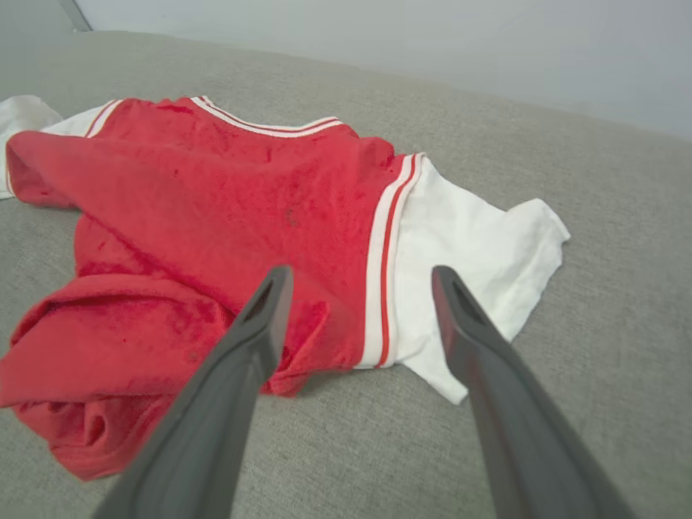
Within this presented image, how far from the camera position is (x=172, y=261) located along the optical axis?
0.615 ft

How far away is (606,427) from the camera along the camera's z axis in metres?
0.159

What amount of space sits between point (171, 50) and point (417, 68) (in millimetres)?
336

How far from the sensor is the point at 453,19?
449 mm

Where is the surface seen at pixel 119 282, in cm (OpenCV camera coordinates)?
(-11.3, 1.1, 17.7)

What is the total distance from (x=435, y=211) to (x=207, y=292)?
149mm

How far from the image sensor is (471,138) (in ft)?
0.934

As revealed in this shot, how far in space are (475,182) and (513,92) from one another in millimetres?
326

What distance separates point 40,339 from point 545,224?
11.01 inches

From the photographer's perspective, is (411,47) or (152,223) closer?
(152,223)

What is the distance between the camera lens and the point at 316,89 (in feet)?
1.121

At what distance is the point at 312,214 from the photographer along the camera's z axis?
234 millimetres

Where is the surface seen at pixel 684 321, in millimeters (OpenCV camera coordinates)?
(189, 35, 184)

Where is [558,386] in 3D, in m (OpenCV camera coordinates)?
(0.106, 0.063, 0.170)

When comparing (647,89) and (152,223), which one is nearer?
(152,223)

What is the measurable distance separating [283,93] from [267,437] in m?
0.301

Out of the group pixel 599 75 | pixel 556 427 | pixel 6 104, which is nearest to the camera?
pixel 556 427

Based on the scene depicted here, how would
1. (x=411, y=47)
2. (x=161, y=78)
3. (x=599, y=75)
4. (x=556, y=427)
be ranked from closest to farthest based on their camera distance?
1. (x=556, y=427)
2. (x=161, y=78)
3. (x=599, y=75)
4. (x=411, y=47)

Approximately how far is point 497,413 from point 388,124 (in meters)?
0.276

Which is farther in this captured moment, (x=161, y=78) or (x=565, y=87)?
(x=565, y=87)

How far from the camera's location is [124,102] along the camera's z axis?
1.051 ft

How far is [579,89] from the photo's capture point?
442mm

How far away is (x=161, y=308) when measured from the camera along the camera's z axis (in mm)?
180
